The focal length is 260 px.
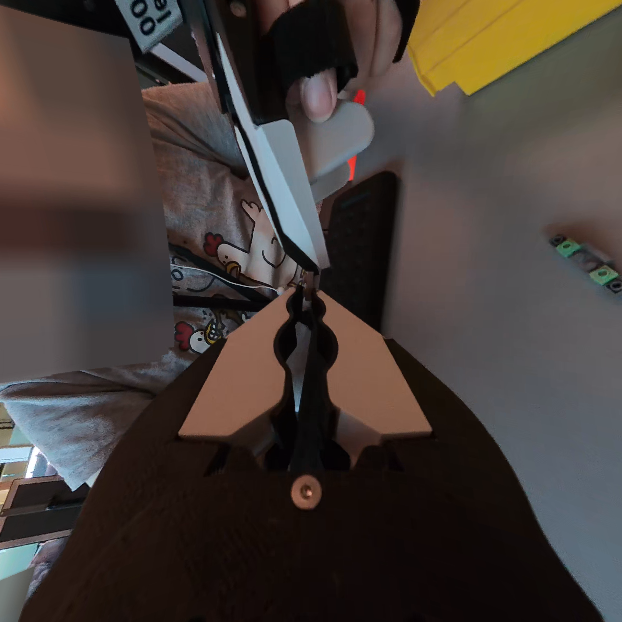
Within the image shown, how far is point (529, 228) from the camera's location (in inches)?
7.30

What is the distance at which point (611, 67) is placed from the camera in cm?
16.9

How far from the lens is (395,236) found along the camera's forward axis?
0.924ft

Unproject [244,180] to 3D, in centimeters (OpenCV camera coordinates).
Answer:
(-10.0, -19.4, 38.9)

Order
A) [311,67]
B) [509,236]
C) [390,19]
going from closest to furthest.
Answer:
[311,67] → [390,19] → [509,236]

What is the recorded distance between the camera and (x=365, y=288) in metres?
0.272

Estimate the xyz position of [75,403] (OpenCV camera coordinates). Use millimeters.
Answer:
(-255, 100, 283)

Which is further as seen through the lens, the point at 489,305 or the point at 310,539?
the point at 489,305

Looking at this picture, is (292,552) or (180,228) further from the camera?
(180,228)

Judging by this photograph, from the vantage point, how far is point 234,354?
0.292 feet

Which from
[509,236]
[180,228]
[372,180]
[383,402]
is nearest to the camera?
[383,402]

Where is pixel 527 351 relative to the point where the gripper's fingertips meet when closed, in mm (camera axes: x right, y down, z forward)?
(144, 40, 19)

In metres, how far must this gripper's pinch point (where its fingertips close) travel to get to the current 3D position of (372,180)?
0.212

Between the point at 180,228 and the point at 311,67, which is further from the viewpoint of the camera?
the point at 180,228

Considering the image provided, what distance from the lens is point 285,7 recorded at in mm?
110

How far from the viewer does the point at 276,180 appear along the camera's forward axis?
0.373 ft

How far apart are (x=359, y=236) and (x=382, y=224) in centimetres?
2.8

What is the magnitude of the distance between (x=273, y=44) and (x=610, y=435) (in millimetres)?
243

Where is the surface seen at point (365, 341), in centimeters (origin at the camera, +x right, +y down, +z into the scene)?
(2.0, 1.1, 9.4)

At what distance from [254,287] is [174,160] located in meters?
0.188

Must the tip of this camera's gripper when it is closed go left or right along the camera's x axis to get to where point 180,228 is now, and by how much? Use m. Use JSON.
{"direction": "left", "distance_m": 0.163}

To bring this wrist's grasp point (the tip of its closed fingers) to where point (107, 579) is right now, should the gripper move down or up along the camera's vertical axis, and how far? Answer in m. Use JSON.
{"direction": "down", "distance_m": 0.055}

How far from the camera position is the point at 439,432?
6.5cm

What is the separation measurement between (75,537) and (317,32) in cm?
16.3

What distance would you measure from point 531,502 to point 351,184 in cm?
36.6

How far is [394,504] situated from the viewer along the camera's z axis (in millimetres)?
48

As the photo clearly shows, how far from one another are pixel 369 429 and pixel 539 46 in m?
0.308
